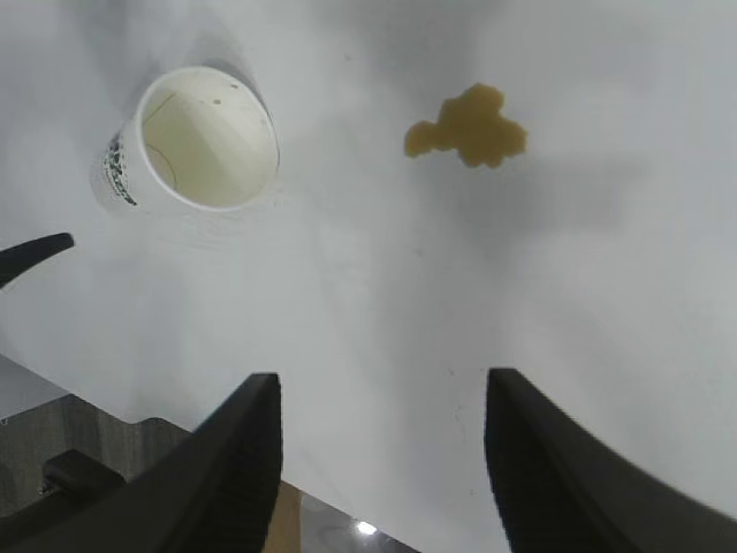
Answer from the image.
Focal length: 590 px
Is it the spot at pixel (38, 373) or the spot at pixel (325, 311) that's farther from the camera? The spot at pixel (38, 373)
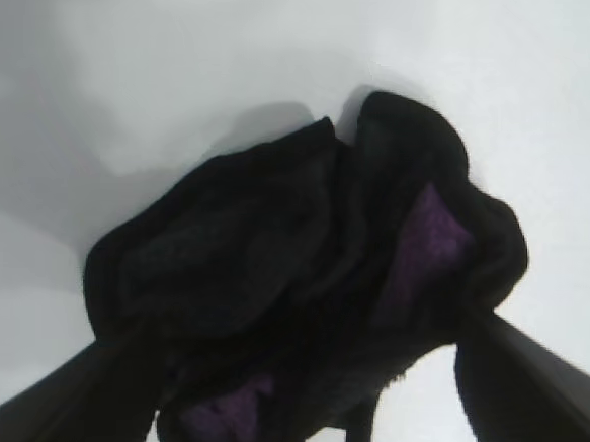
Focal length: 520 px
Is it the spot at pixel (442, 150) or the spot at pixel (517, 335) that's farther from the camera? The spot at pixel (442, 150)
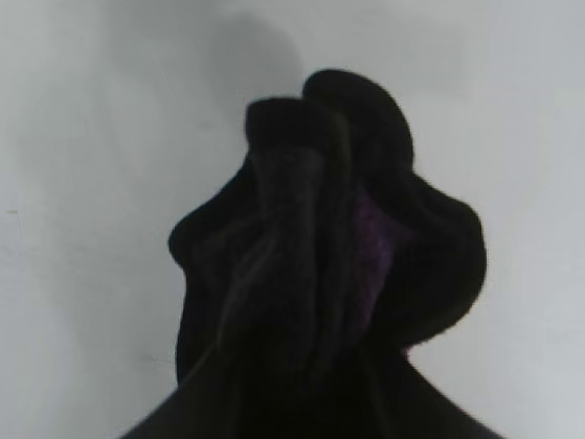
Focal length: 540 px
Is it the spot at pixel (554, 366) or the spot at pixel (147, 228) that's farther from the camera? The spot at pixel (147, 228)
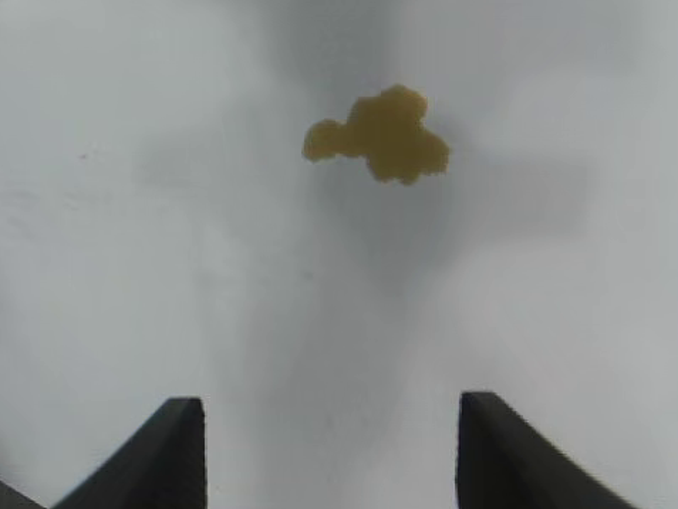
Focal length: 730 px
Is it the spot at pixel (111, 496) or the spot at pixel (584, 240) that's farther from the camera? The spot at pixel (584, 240)
